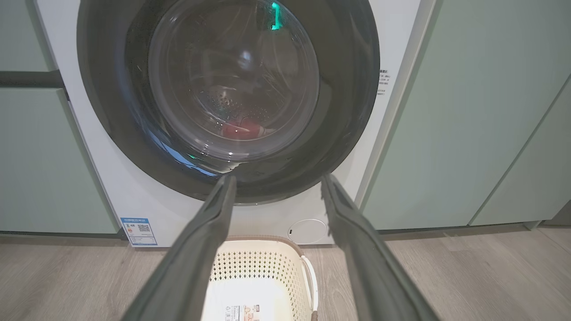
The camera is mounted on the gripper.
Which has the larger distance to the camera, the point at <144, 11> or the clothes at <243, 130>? The clothes at <243, 130>
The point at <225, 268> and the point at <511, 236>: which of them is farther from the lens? The point at <511, 236>
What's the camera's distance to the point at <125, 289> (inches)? 21.9 inches
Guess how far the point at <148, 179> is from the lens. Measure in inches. 19.0 inches
